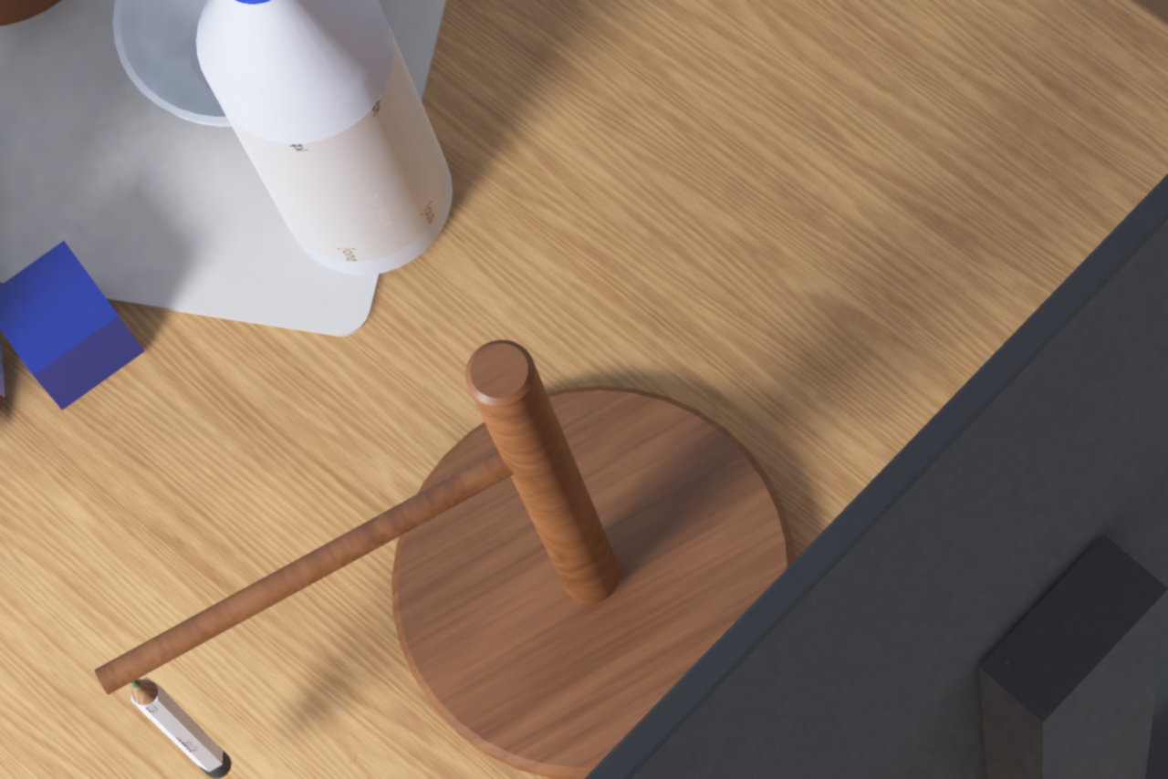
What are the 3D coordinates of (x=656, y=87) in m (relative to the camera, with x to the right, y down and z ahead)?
(0.030, -0.124, 1.357)

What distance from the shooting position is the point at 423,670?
4.168 feet

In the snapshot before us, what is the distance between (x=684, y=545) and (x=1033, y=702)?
0.325 m

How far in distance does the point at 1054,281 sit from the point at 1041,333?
1.729ft

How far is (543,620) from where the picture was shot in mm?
1271

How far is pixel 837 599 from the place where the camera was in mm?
796

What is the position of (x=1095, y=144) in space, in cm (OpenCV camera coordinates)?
(20.5, -9.8, 132.3)

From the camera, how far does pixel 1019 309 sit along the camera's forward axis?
130.4 cm

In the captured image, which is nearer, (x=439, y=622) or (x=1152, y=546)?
(x=1152, y=546)

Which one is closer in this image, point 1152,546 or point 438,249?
point 1152,546

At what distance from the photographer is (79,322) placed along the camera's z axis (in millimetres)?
1307

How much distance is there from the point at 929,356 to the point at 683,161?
0.432ft

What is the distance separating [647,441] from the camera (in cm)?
129.0

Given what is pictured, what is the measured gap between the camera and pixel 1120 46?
1.336 metres

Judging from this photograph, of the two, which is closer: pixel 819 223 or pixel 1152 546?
pixel 1152 546

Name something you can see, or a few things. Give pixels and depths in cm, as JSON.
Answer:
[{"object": "block", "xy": [64, 327], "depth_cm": 130.7}]

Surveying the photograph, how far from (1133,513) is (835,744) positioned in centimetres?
15.0

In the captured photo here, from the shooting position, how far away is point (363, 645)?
1.292 meters
